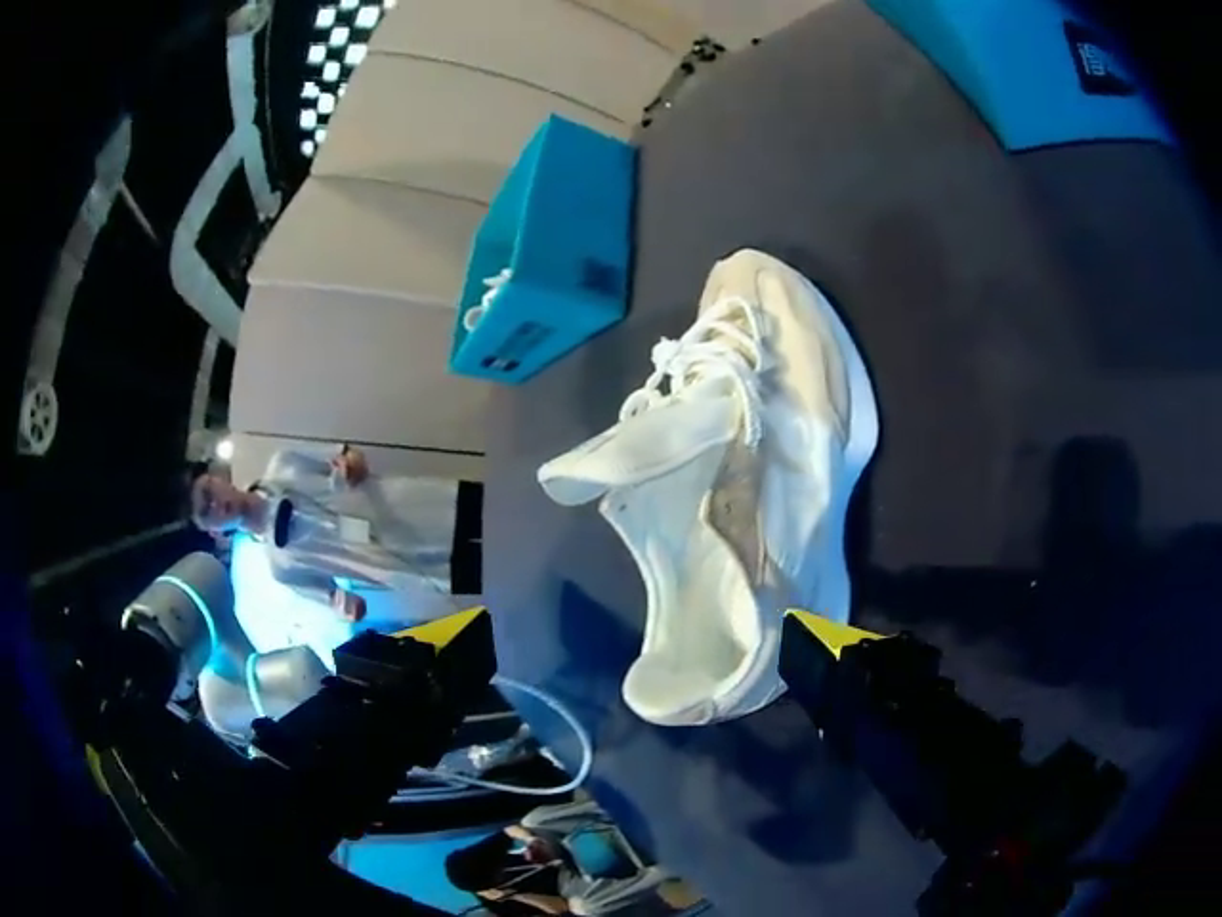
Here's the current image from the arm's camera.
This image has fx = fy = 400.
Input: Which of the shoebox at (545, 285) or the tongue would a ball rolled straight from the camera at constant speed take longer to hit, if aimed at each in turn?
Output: the shoebox
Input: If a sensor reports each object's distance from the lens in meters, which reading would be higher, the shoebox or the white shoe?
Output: the shoebox
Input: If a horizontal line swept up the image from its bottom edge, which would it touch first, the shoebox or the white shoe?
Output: the white shoe
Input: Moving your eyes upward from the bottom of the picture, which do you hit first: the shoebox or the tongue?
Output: the tongue
